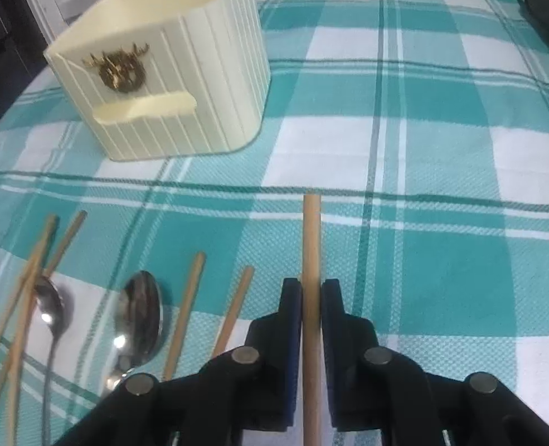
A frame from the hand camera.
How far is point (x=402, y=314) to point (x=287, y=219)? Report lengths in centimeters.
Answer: The distance is about 9.8 cm.
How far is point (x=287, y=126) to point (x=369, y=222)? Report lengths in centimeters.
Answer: The distance is about 11.4 cm.
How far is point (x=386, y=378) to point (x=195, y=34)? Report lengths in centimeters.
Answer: The distance is about 20.5 cm.
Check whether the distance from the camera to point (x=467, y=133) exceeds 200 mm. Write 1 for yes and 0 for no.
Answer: 1
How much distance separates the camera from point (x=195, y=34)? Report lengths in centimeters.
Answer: 18.5 cm.
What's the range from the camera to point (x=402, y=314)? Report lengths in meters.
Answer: Roughly 0.183 m from the viewpoint.
